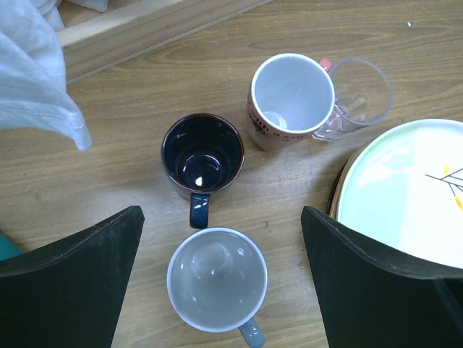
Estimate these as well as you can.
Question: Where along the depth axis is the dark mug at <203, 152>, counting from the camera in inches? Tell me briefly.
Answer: Depth: 10.9 in.

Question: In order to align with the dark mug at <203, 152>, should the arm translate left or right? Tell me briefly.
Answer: Left!

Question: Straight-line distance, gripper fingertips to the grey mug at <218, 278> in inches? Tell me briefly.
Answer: approx 5.4 in

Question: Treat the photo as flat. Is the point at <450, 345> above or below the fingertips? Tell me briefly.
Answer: The point at <450, 345> appears below the fingertips in the photo.

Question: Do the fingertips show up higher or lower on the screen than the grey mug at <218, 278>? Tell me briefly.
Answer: The fingertips are higher in the 2D image.

